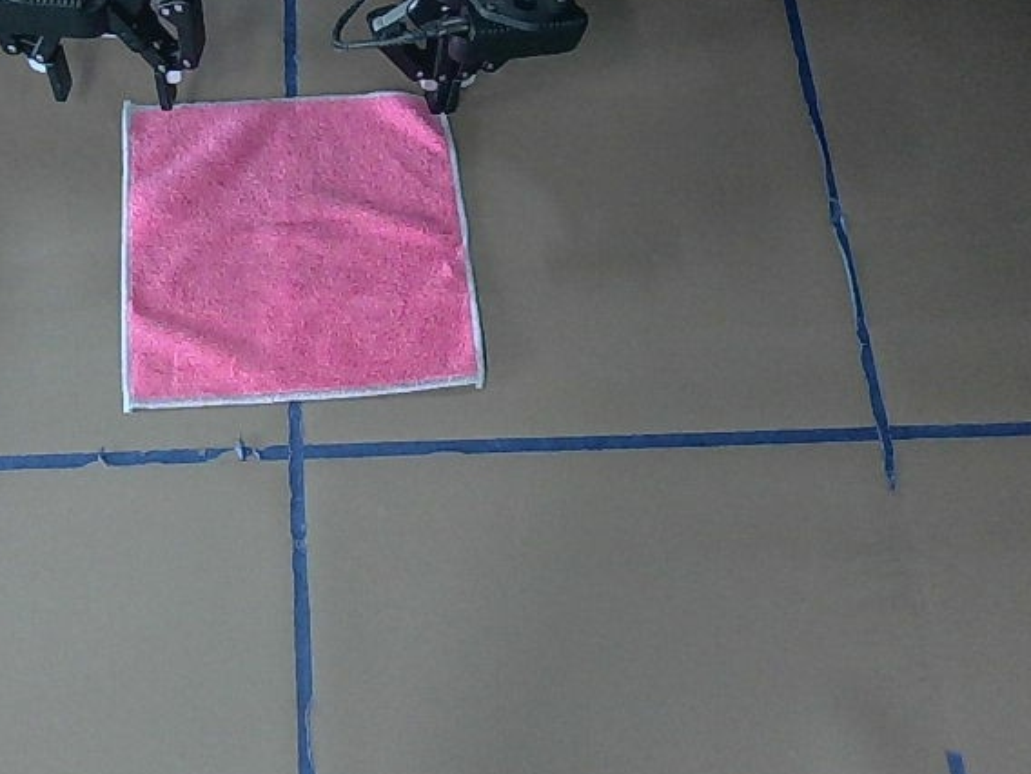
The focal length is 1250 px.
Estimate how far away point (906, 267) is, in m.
0.91
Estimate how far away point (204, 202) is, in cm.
90.4
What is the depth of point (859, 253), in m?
0.92
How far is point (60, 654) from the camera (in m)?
0.78
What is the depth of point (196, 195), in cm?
90.3
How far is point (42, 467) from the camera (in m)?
0.82
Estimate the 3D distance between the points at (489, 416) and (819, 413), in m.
0.23
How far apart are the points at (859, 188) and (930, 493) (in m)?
0.23
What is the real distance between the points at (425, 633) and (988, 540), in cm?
37.9
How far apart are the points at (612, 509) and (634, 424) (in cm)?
6.1
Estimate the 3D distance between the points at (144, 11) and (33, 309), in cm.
22.0
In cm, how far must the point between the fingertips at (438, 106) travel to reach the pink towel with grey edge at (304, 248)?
15.5
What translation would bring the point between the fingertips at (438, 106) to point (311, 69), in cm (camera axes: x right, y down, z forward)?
-9.7, -3.1, 1.8
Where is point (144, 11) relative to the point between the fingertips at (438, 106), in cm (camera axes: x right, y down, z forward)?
-19.8, -4.3, -12.2
